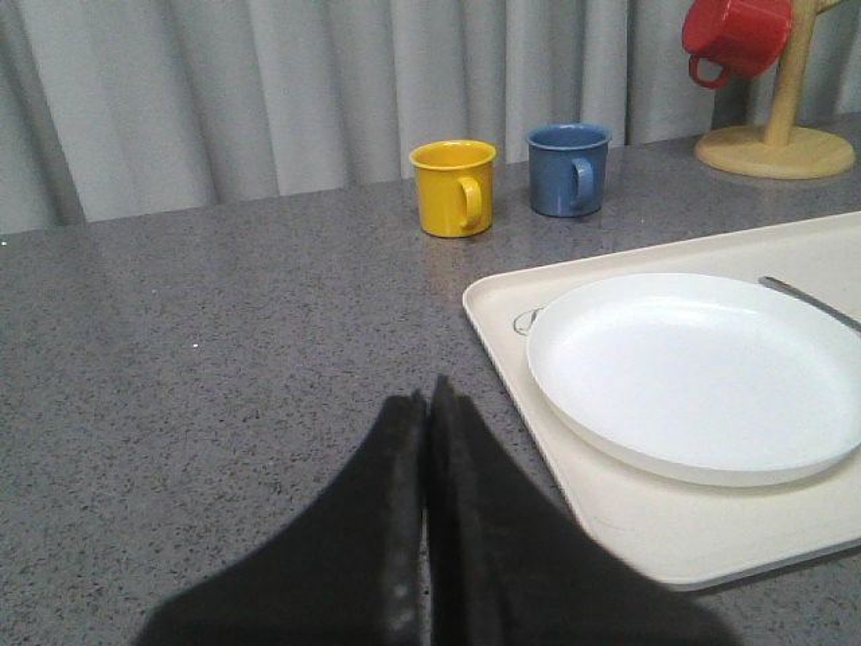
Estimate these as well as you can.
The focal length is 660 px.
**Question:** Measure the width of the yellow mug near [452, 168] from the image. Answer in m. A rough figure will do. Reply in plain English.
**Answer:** To grasp the yellow mug near [452, 168], the gripper must open about 0.07 m.

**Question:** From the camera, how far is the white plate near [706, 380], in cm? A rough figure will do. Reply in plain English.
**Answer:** The white plate near [706, 380] lies at roughly 39 cm from the camera.

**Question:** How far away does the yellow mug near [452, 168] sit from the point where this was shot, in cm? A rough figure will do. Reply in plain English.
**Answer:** The depth of the yellow mug near [452, 168] is 56 cm.

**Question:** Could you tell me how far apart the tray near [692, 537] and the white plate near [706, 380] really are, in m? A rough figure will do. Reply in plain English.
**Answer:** The white plate near [706, 380] lies at a distance from the tray near [692, 537] of about 0.12 m.

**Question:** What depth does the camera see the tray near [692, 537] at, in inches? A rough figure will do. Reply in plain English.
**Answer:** The tray near [692, 537] is at a depth of 12 in.

